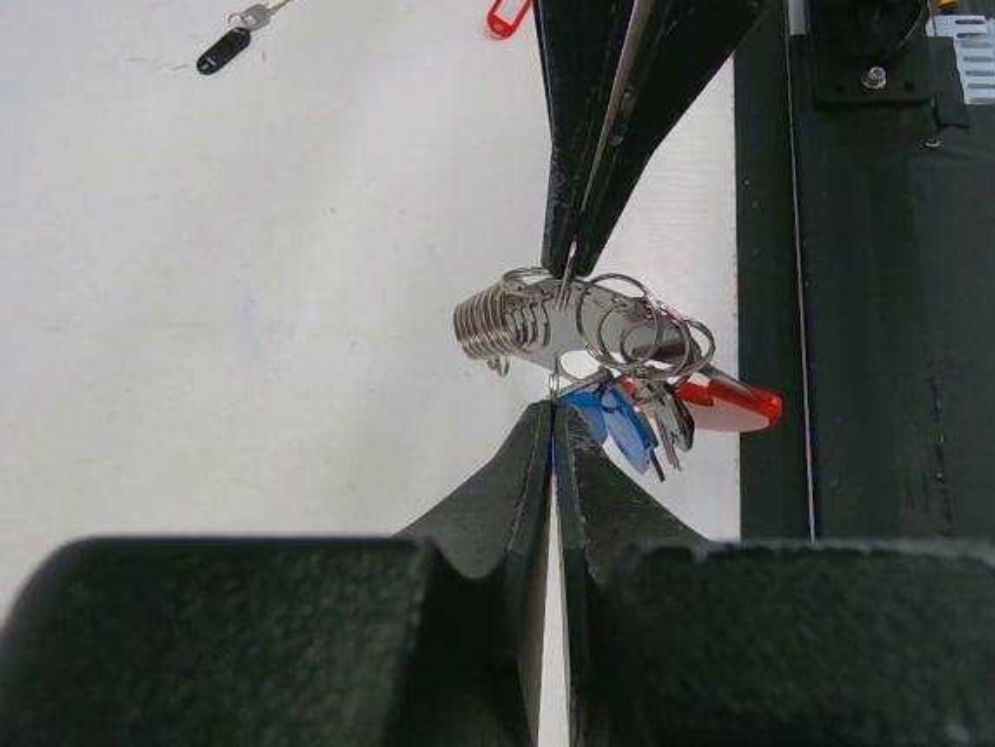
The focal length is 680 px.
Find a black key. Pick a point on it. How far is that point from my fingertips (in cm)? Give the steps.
Where the fingertips would meet: at (551, 419), depth: about 14.9 cm
Black key: at (210, 61), depth: about 51.1 cm
Forward = object depth - fingertip depth = 51.1 - 14.9 = 36.2 cm
Right of the fingertips: about -26.2 cm
Down from the fingertips: about -22.8 cm
Straight-line distance = sqrt(forward^2 + right^2 + down^2) = sqrt(36.2^2 + (-26.2)^2 + (-22.8)^2) = 50.2 cm
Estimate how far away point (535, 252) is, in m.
0.41
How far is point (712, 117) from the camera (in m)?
0.43
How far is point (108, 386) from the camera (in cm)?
42.4
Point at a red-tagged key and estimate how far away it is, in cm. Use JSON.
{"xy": [507, 13], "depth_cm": 48.3}
